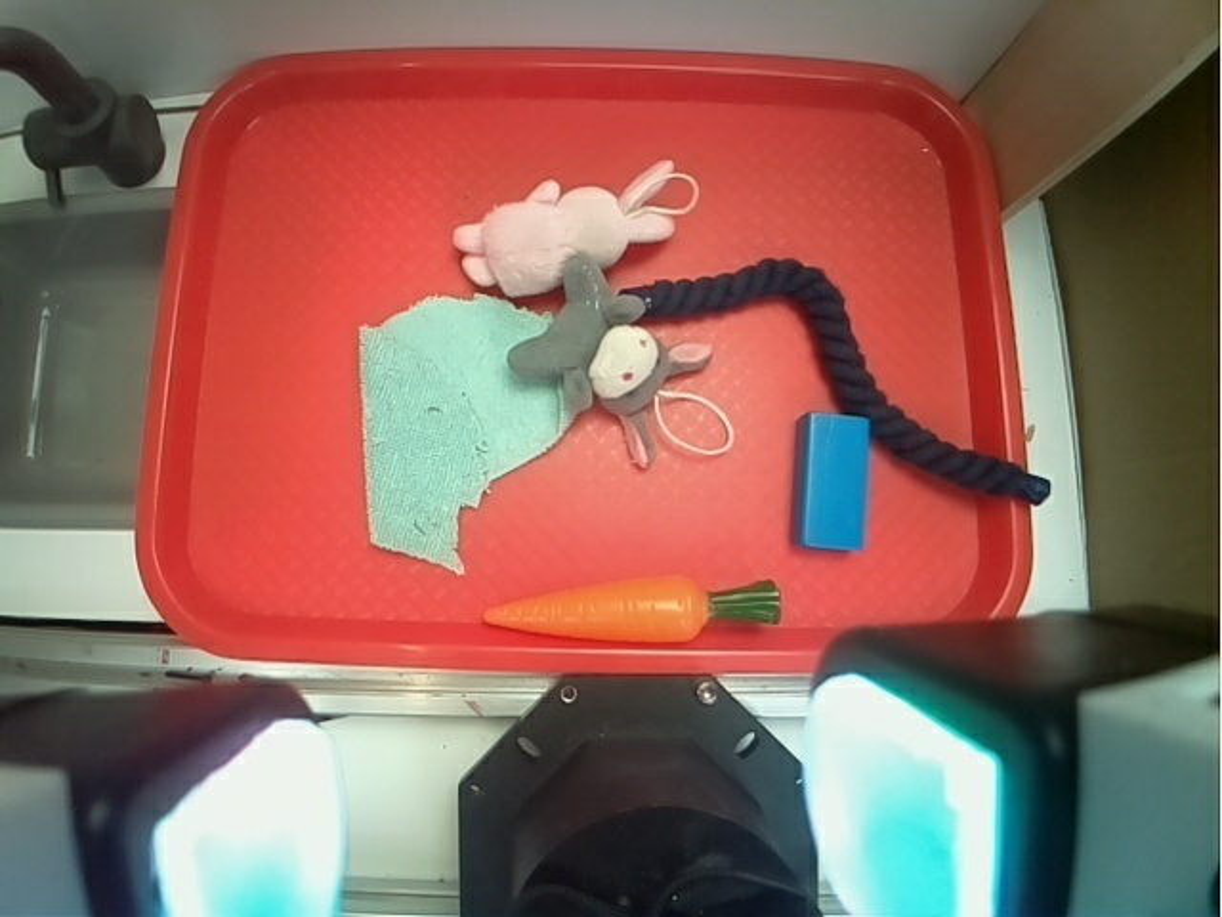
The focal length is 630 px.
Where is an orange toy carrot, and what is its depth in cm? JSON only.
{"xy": [602, 610], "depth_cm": 27.0}
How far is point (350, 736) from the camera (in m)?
0.282
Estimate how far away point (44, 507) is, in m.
0.293
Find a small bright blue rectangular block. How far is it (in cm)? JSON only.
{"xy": [835, 480], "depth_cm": 28.1}
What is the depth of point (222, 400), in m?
0.296
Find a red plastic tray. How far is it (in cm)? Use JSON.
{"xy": [573, 136], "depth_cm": 31.4}
